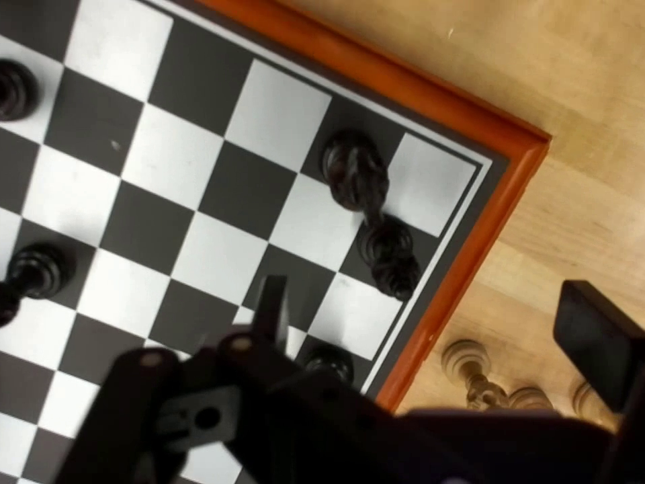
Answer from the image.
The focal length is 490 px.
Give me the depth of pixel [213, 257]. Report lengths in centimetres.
25.9 cm
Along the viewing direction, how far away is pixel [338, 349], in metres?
0.273 m
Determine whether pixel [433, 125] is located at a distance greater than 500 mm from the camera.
no
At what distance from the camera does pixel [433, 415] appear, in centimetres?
9.4 cm
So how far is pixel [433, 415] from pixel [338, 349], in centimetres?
18.1 cm
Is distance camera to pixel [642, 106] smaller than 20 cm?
no
